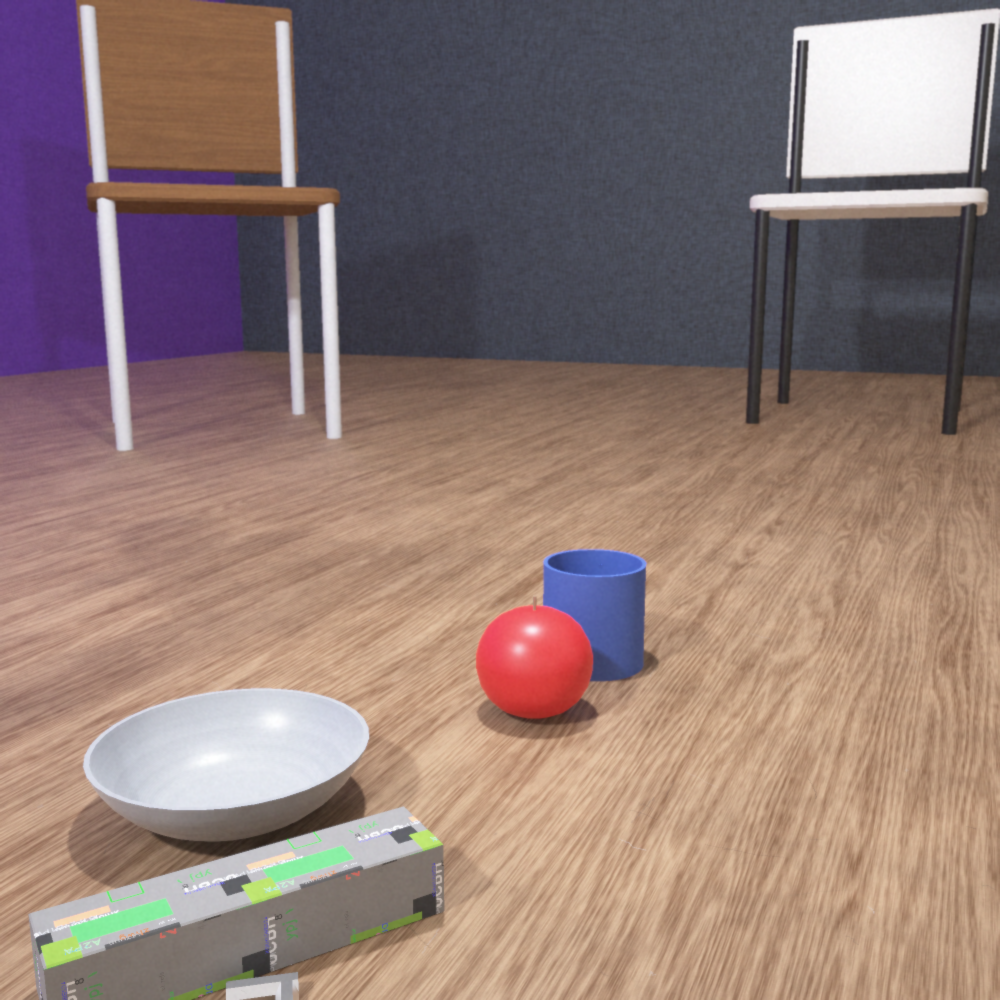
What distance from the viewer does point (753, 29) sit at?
128.56 inches

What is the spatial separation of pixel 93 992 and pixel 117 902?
0.040m

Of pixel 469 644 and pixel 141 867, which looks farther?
pixel 469 644

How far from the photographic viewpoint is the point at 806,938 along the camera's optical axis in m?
0.495

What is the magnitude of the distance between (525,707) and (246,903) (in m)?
0.287

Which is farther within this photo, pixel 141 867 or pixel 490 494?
pixel 490 494

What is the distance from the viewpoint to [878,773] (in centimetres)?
65.8

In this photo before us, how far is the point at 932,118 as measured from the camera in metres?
2.289

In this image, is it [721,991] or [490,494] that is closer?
[721,991]

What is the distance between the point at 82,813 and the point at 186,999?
195 mm

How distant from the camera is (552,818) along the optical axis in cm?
60.4

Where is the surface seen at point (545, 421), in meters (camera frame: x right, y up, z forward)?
(0.097, 0.167, 2.230)

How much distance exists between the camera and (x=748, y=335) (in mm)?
3452

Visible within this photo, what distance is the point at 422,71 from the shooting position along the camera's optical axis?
374.1cm

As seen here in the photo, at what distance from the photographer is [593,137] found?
353.6 cm

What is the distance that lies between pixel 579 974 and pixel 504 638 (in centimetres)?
27.4

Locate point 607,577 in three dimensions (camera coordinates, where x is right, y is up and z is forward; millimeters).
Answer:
(81, -58, 790)

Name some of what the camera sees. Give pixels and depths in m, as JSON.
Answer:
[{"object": "mug", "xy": [602, 605], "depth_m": 0.794}, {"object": "bowl", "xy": [227, 762], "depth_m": 0.659}]
